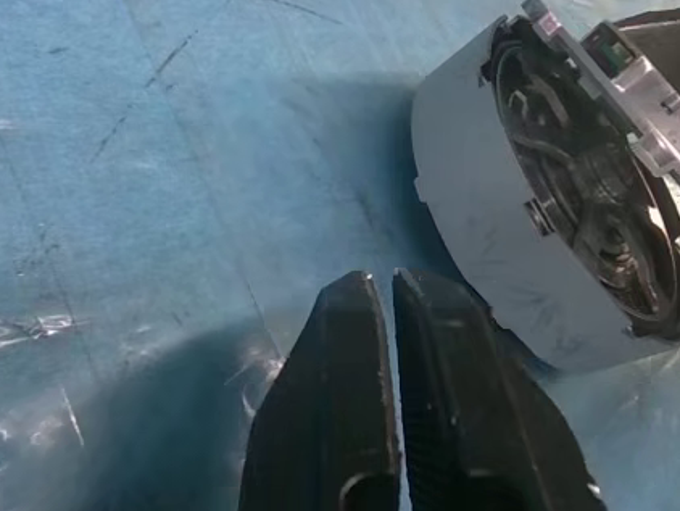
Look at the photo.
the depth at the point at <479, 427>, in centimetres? 6.5 cm.
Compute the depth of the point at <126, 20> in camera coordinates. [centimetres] 12.4 cm.
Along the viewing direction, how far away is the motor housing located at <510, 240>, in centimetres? 14.2 cm.
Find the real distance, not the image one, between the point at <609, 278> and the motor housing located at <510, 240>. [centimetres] 2.7 cm.
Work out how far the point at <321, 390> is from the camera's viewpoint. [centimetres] 7.1 cm.
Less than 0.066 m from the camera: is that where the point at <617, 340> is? No.
